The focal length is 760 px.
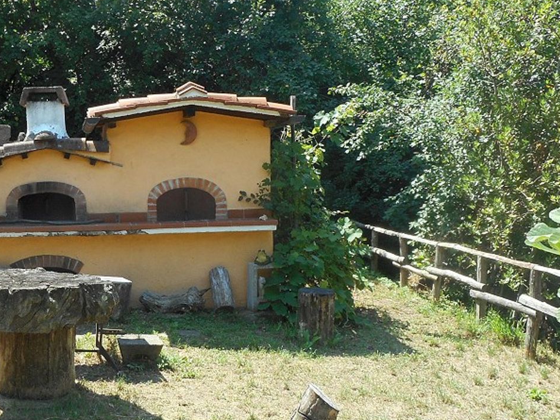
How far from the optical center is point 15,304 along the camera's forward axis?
253 inches

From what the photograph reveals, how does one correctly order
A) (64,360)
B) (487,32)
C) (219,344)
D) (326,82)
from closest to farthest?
(64,360)
(219,344)
(487,32)
(326,82)

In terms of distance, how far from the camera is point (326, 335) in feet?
32.6

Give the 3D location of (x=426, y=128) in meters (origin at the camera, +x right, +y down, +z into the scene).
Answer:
(2.51, -1.44, 13.75)

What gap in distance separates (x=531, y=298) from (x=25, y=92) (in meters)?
7.45

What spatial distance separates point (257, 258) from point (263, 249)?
20cm

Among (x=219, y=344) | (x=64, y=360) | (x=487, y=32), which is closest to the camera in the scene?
(x=64, y=360)

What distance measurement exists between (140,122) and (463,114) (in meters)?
5.08

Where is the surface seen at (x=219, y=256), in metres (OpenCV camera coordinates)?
(-0.92, 0.69, 11.48)

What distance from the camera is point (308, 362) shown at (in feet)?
29.0

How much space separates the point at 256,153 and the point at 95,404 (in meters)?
5.55

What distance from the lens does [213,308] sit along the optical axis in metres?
11.3

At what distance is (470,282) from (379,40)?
1018 cm

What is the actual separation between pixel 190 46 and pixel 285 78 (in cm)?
260

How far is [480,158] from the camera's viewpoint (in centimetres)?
1211

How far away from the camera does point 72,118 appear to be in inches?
728

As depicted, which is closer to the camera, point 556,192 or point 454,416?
point 454,416

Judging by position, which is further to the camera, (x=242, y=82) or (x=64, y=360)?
(x=242, y=82)

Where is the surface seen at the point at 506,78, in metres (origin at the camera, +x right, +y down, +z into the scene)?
(3.27, -1.95, 11.70)

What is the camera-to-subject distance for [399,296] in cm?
1346

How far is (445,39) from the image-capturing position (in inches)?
551

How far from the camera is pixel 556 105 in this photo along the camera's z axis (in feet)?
36.2

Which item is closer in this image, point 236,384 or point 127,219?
point 236,384
